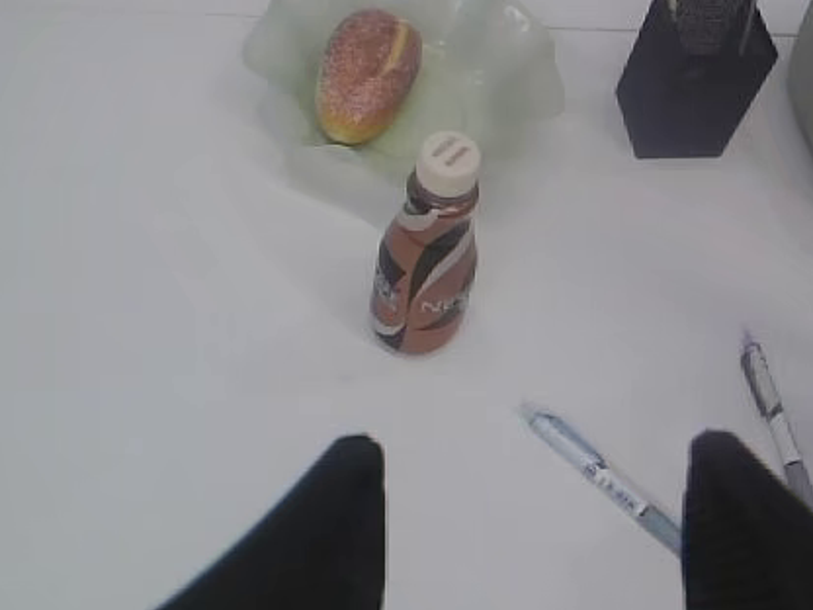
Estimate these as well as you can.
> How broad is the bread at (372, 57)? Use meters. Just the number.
0.060
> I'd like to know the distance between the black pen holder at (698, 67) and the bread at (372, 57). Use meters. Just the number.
0.220
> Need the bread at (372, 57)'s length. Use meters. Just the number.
0.097
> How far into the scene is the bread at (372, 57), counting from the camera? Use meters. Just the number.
0.649
